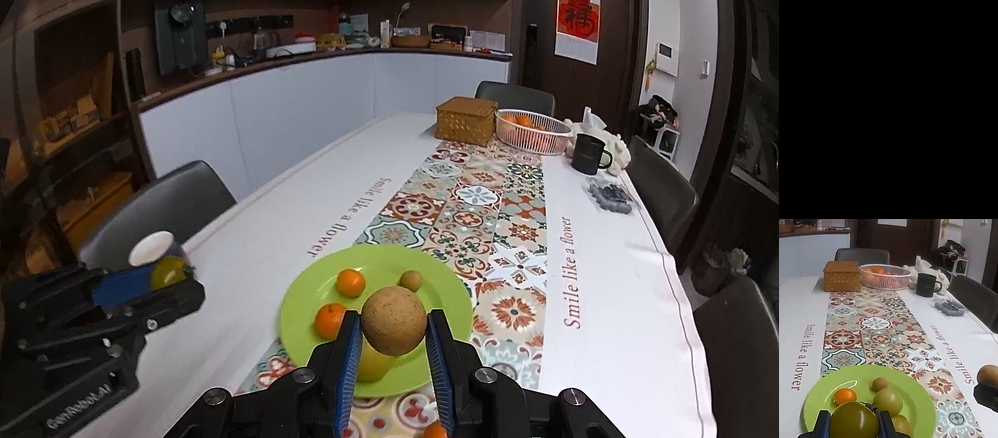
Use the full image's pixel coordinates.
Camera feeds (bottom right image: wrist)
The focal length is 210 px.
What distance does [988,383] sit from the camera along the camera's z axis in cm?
14.9

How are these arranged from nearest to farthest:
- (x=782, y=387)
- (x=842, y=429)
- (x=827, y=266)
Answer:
(x=842, y=429)
(x=782, y=387)
(x=827, y=266)

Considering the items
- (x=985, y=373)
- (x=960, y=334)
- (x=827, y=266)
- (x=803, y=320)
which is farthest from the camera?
(x=827, y=266)

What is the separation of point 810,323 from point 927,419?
0.437m

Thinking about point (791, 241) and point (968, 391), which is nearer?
point (968, 391)

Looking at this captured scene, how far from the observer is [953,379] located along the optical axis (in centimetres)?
44.1

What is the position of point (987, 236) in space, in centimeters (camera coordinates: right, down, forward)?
(97.2, -91.5, 171.6)

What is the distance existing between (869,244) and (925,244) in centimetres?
66.3

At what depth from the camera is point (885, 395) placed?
0.311 metres

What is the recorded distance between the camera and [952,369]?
476 mm

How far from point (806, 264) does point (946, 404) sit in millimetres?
1788

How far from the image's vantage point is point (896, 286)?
0.938 meters

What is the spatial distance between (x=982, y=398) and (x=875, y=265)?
1041mm

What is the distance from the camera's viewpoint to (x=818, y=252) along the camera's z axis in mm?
1737

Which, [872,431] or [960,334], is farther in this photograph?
[960,334]

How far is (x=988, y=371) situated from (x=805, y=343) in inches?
17.54

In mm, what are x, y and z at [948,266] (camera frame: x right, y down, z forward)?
(661, -683, 2121)

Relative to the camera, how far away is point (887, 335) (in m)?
0.571

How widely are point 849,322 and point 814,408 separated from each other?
0.349 m

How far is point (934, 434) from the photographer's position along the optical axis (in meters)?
0.304

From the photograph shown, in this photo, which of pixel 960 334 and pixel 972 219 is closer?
pixel 960 334

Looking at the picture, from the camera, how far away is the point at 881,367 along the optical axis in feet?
1.347

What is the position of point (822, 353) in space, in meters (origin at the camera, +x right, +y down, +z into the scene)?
(-0.152, 0.058, 0.462)
